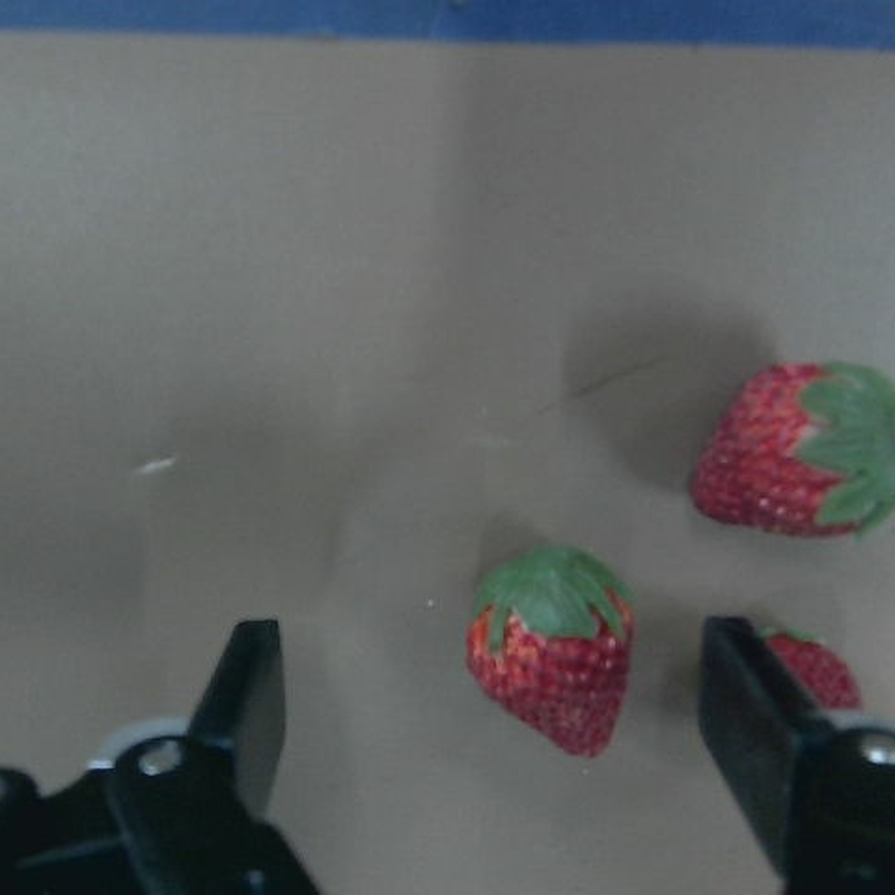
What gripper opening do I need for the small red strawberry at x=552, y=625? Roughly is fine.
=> 0.03 m
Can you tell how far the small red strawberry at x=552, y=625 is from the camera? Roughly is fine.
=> 0.15 m
